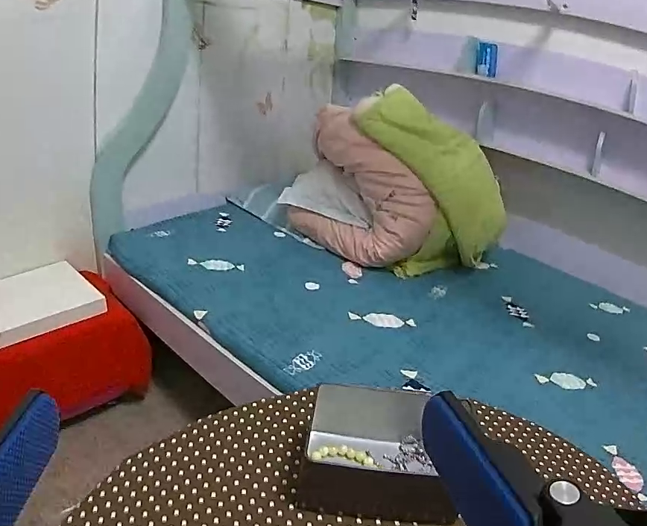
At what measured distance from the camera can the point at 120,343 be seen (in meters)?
1.19

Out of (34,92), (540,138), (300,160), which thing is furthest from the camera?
(300,160)

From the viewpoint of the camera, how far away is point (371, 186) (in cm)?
139.6

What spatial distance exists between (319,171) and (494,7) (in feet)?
3.21

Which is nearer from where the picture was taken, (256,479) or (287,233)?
(256,479)

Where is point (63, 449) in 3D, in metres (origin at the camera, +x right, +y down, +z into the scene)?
(-0.728, 0.547, 1.083)

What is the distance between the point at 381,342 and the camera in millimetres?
1086

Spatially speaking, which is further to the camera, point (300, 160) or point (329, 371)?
point (300, 160)

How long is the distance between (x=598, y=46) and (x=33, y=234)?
2.02 meters

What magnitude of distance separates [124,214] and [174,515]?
51.35 inches

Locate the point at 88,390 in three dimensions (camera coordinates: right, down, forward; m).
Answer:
(-0.663, 0.372, 1.150)

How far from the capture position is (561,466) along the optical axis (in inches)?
15.82

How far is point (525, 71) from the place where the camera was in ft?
4.88

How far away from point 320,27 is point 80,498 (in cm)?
196.8

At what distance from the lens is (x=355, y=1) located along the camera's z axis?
1.86 metres

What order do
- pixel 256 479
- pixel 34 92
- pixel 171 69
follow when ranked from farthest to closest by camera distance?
pixel 171 69
pixel 34 92
pixel 256 479

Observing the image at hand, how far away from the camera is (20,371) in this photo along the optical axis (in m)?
0.96

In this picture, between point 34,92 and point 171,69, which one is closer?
point 34,92

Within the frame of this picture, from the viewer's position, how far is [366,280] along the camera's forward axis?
53.72 inches

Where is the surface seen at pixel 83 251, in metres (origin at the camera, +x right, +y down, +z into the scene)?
(-0.792, -0.039, 1.369)

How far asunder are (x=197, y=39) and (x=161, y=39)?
14.5 cm

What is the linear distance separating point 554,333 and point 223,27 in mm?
1479

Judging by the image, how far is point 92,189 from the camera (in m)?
1.32
